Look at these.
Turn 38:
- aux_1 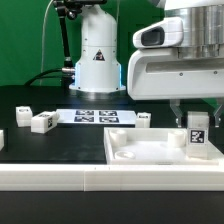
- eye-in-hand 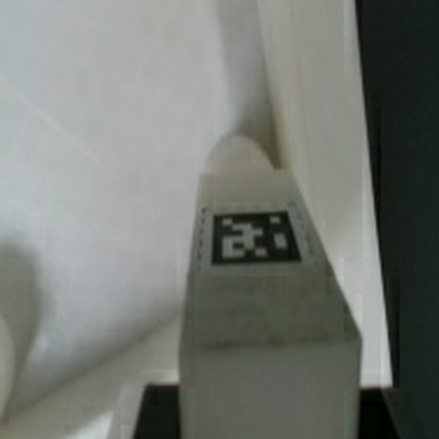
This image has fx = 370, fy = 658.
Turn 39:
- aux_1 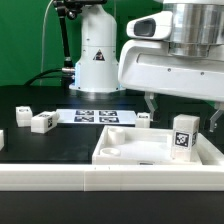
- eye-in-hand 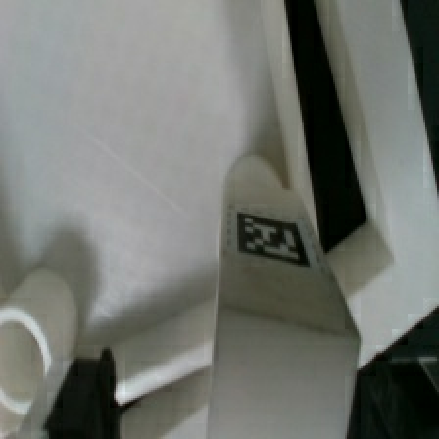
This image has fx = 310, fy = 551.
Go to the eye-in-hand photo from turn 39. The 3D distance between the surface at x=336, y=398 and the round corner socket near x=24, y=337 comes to 16 cm.
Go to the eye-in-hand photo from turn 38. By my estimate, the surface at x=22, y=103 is 14 cm from the camera.
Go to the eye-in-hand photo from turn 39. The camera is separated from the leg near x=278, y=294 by 7 cm.
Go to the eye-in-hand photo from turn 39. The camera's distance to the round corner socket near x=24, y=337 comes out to 16 cm.
